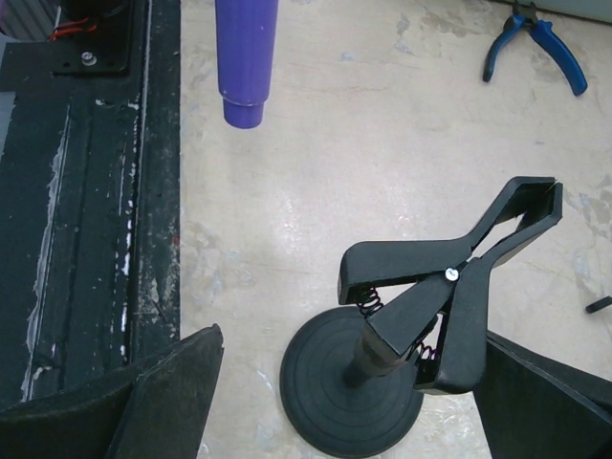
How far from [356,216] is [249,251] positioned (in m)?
0.101

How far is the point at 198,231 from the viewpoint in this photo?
37.1 centimetres

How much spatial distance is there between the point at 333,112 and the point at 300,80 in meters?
0.054

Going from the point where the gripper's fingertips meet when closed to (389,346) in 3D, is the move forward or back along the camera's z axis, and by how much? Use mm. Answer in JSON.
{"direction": "back", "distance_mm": 35}

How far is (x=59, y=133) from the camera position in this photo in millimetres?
404

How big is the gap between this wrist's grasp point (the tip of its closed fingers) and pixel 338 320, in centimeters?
18.7

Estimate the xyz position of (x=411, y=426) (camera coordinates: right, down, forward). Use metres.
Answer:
(0.077, 0.144, 0.294)

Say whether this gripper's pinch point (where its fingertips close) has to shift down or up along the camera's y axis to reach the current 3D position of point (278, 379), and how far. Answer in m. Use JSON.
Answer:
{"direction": "down", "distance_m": 0.076}

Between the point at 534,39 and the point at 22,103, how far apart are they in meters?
0.570

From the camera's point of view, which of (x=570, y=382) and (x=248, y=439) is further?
(x=248, y=439)

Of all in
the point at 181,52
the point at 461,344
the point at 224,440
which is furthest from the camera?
the point at 181,52

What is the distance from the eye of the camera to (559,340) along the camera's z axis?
0.329 m

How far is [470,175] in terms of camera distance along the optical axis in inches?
15.83

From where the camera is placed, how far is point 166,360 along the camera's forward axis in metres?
0.105

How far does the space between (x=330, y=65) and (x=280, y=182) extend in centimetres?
16.2

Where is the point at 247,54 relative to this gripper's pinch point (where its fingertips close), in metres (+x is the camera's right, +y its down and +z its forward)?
(-0.045, -0.133, 0.087)

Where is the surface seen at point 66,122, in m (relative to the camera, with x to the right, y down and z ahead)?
(-0.222, -0.099, 0.410)

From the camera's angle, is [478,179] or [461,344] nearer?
[461,344]

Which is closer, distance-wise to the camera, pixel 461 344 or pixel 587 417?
pixel 587 417

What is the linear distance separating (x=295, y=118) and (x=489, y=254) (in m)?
0.339

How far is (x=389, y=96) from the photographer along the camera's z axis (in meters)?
0.446

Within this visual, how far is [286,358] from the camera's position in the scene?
31.6 cm

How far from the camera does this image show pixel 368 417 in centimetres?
29.2

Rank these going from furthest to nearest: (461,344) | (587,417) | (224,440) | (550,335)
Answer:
1. (550,335)
2. (224,440)
3. (461,344)
4. (587,417)

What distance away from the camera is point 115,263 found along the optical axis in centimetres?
35.3

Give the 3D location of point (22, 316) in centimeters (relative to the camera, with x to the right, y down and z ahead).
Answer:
(-20.9, 6.5, 32.8)

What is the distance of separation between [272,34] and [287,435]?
0.868 ft
